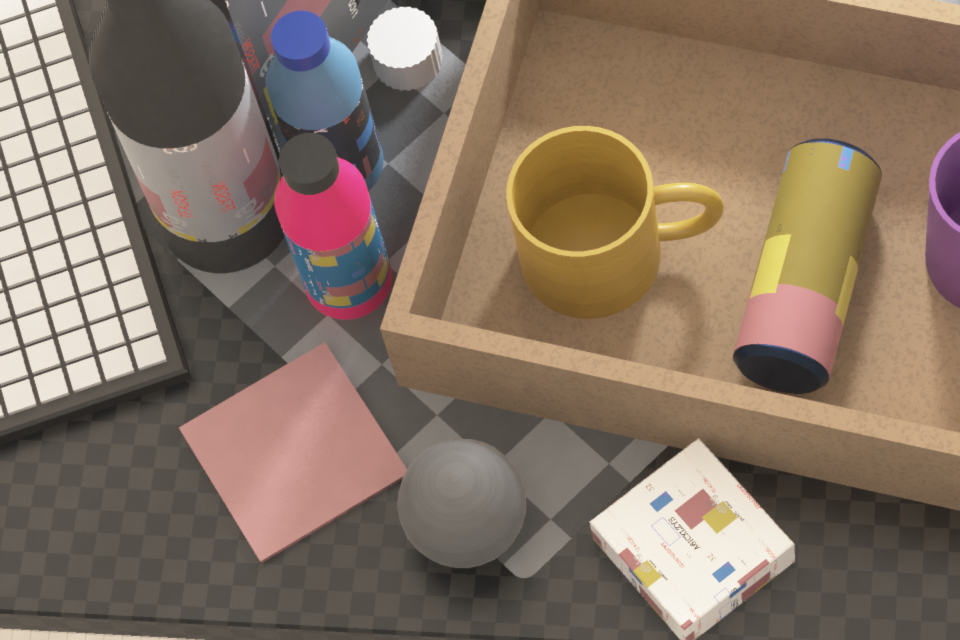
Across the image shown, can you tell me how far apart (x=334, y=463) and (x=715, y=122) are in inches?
11.55

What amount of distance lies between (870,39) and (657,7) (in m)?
0.124

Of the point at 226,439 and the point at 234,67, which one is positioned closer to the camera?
the point at 234,67

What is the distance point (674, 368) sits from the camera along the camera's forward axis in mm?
1661

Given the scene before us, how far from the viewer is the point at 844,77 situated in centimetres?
172.6

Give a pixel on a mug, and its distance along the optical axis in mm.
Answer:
[593,212], 1702 mm

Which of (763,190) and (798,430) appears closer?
(798,430)

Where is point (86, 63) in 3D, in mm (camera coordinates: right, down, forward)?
(-230, -150, 1771)

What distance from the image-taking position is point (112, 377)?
1680 mm

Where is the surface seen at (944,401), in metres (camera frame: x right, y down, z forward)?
(0.251, 0.044, 1.635)

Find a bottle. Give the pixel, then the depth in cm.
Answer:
(322, 92), 162.9 cm

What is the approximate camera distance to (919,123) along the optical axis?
1.708m

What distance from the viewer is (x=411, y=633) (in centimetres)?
161.7

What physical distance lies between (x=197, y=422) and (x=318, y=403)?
0.068 m

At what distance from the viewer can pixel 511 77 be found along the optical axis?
5.685ft

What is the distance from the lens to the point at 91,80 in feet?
5.794

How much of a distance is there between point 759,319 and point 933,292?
11.2 centimetres

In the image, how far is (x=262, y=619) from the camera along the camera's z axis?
1628 millimetres
